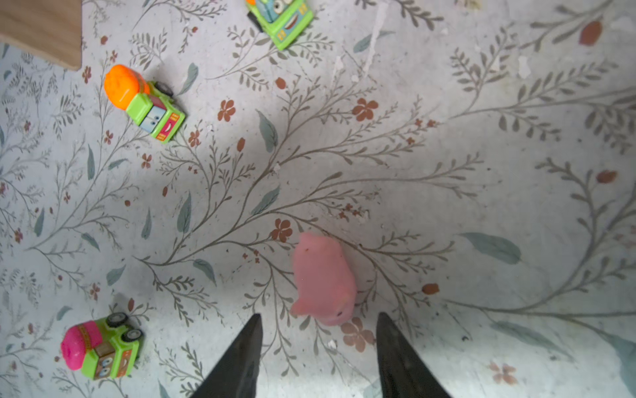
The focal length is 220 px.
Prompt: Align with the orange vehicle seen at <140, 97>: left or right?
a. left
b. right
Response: a

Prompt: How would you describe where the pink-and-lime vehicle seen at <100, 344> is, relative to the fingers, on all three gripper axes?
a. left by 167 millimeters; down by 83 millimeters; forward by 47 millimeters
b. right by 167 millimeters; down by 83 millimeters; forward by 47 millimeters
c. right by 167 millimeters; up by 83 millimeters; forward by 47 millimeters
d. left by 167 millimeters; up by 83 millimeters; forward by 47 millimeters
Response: a

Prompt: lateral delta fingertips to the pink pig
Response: right by 4 millimeters

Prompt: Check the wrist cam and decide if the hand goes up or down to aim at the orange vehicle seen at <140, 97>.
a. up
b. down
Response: a

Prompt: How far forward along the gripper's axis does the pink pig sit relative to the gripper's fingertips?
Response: 21 millimeters

